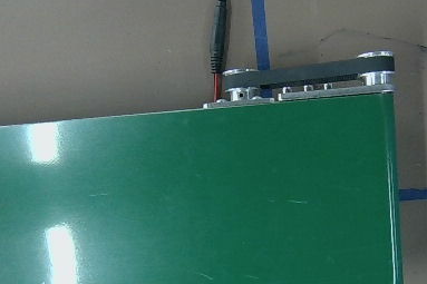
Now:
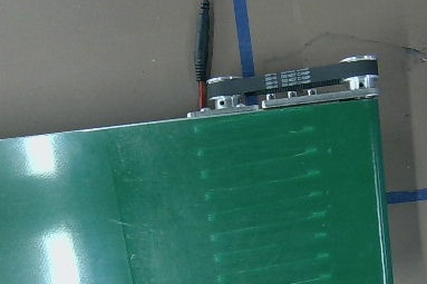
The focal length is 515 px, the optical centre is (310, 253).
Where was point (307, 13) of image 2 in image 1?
[323, 9]
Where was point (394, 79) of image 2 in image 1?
[409, 76]
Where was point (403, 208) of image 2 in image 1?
[413, 206]
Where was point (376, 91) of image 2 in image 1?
[392, 87]
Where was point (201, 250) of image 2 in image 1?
[212, 240]
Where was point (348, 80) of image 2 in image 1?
[364, 76]
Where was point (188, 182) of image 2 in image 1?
[202, 172]
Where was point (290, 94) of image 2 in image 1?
[306, 87]
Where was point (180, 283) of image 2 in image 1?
[190, 273]
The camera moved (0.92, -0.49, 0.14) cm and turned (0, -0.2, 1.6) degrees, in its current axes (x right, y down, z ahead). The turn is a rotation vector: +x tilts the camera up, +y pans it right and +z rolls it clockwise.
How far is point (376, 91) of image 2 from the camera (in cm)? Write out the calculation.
In image 1: (392, 87)
Lens distortion: small
Without the rotation = (392, 87) rotated by (0, 0.2, -1.6) degrees = (389, 85)
Shift in x = 389 - 376 = 13 px
Pixels from centre = 389 - 310 = 79 px
Depth = (focal length * move right - pixels from centre * move ahead) / shift = (515 * 0.92 - 79 * 0.14) / 13 = (473.8 - 11.06) / 13 = 462.74 / 13 = 35.6 cm
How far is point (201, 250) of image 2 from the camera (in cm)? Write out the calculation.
In image 1: (212, 240)
Lens distortion: small
Without the rotation = (212, 240) rotated by (0, 0.2, -1.6) degrees = (214, 243)
Shift in x = 214 - 201 = 13 px
Pixels from centre = 214 - 310 = -96 px
Depth = (focal length * move right - pixels from centre * move ahead) / shift = (515 * 0.92 - (-96) * 0.14) / 13 = (473.8 - (-13.44)) / 13 = 487.24 / 13 = 37.5 cm
